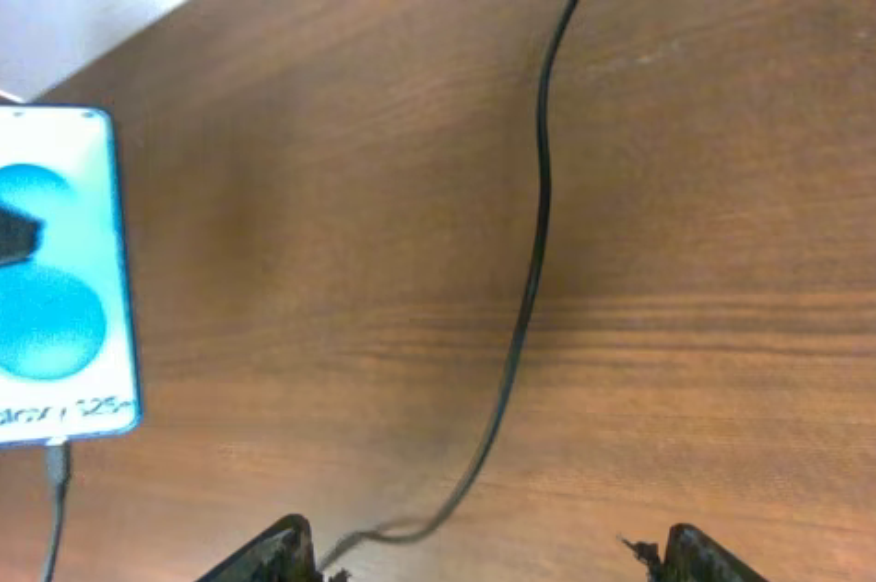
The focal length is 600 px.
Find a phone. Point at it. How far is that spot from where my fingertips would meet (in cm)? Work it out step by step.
Where the fingertips would meet: at (491, 550), depth: about 9.5 cm
Phone: at (45, 385), depth: about 28.0 cm
Ahead = object depth - fingertip depth = 28.0 - 9.5 = 18.5 cm
Right of the fingertips: about -21.1 cm
Down from the fingertips: about -0.9 cm
Distance = sqrt(ahead^2 + right^2 + down^2) = sqrt(18.5^2 + (-21.1)^2 + (-0.9)^2) = 28.1 cm
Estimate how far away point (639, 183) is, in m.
0.319
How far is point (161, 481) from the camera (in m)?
0.518
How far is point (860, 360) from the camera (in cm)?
24.8
